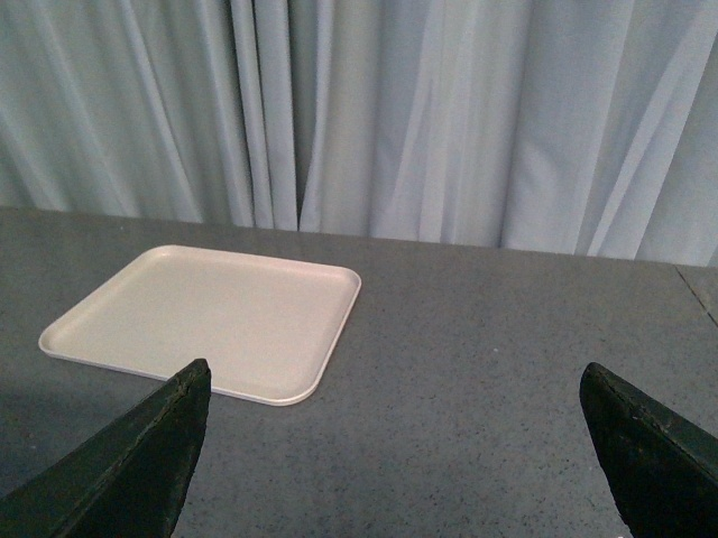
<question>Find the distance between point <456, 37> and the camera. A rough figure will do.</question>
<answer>49 centimetres</answer>
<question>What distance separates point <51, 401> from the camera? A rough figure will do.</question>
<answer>41 centimetres</answer>
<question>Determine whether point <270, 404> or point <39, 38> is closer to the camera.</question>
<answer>Point <270, 404></answer>
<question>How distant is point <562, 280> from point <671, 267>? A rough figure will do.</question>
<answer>17 centimetres</answer>
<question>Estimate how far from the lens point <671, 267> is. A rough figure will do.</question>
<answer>60 centimetres</answer>
